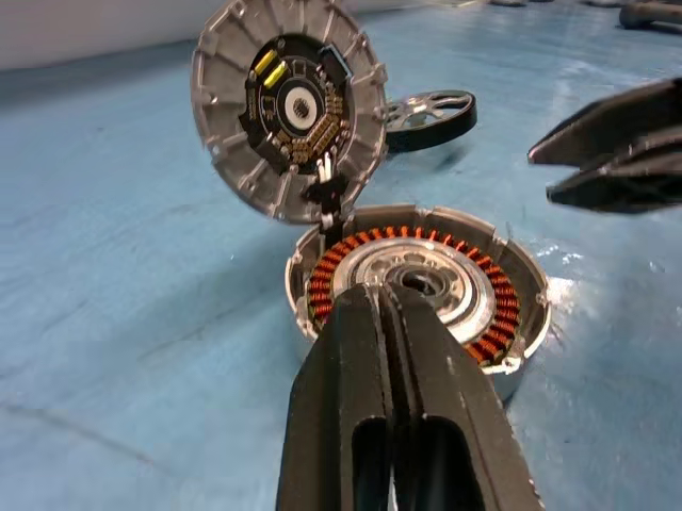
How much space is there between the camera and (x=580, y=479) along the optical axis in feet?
0.38

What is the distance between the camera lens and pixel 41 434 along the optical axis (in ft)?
0.40

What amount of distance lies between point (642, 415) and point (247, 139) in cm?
15.1

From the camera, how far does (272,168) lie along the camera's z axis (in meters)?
0.14

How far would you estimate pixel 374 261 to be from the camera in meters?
0.14

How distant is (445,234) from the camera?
0.16 metres

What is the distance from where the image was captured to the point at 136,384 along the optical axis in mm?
139

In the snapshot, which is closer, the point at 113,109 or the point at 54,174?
the point at 54,174

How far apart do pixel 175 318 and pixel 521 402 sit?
0.418 ft

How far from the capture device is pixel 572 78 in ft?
1.44

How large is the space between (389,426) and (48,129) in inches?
13.68

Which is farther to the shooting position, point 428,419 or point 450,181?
point 450,181

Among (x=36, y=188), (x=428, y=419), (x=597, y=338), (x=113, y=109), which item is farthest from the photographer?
(x=113, y=109)

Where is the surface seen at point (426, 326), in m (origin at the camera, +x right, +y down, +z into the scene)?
(0.016, 0.013, 0.078)

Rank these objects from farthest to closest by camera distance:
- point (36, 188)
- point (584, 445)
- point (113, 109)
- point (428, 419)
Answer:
1. point (113, 109)
2. point (36, 188)
3. point (584, 445)
4. point (428, 419)

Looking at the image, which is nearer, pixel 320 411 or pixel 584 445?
pixel 320 411

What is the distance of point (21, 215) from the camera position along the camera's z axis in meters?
0.21

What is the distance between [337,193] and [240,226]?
0.260 ft

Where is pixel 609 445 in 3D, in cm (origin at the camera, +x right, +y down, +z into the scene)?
(7.9, 5.5, 12.3)

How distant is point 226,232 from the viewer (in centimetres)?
20.7

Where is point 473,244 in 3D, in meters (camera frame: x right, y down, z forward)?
(0.050, -0.006, 0.161)

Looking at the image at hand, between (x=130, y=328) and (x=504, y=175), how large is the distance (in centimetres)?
21.6

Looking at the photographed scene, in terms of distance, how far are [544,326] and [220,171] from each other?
0.11m
